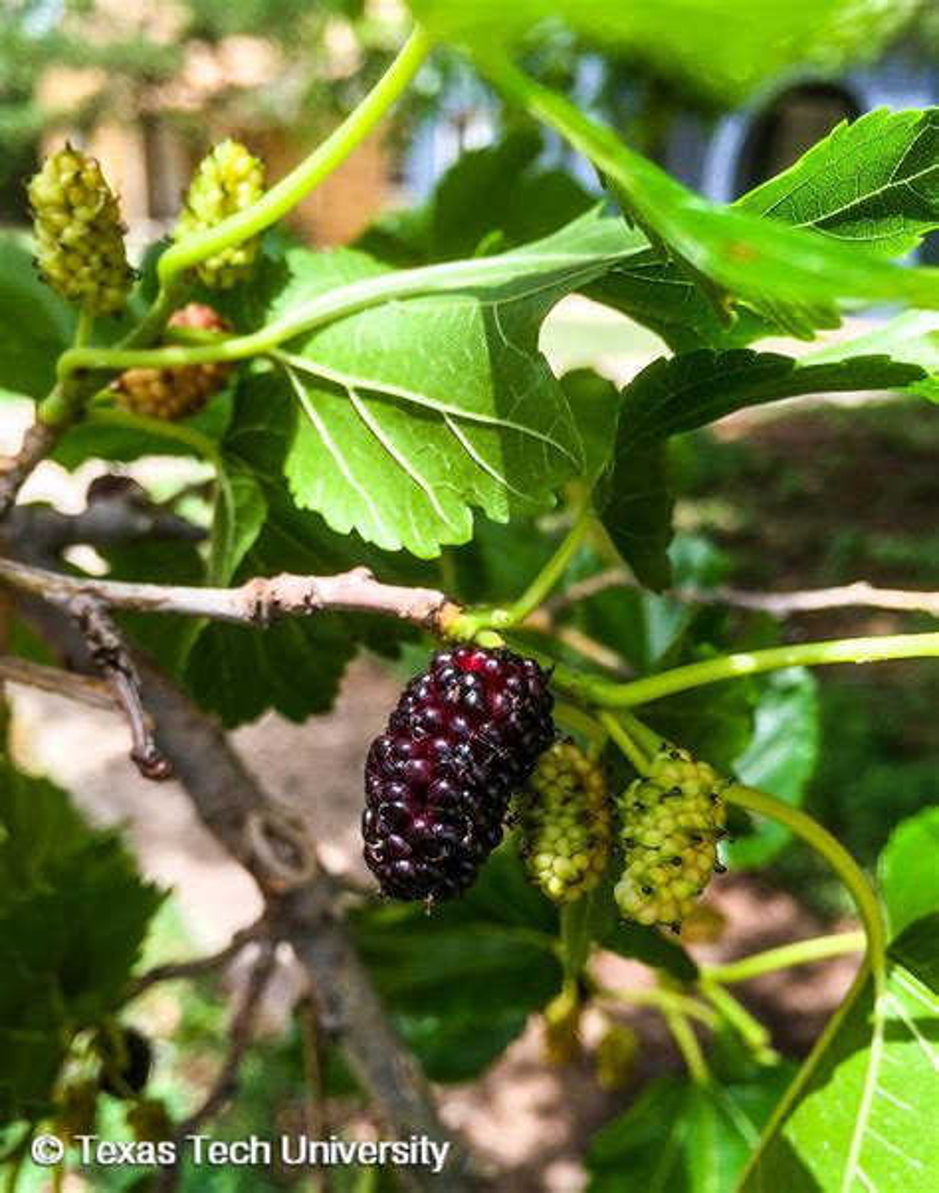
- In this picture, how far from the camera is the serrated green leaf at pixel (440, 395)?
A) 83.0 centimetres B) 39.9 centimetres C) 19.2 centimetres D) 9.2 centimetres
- C
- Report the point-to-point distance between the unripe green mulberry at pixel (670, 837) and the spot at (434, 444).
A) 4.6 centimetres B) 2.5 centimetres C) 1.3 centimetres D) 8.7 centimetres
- A
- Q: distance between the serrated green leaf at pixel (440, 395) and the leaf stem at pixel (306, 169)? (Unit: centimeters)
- 2.7 centimetres
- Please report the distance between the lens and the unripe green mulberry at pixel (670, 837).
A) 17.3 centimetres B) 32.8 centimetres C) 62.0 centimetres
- A
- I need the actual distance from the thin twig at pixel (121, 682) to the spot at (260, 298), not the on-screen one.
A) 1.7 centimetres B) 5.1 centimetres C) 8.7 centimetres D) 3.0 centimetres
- B
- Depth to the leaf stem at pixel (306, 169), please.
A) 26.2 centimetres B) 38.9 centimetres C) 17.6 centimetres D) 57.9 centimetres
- C
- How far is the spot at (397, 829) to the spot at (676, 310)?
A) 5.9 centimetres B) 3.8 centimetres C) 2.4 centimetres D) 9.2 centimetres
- A
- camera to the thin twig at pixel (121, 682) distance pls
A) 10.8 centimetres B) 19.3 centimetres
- B
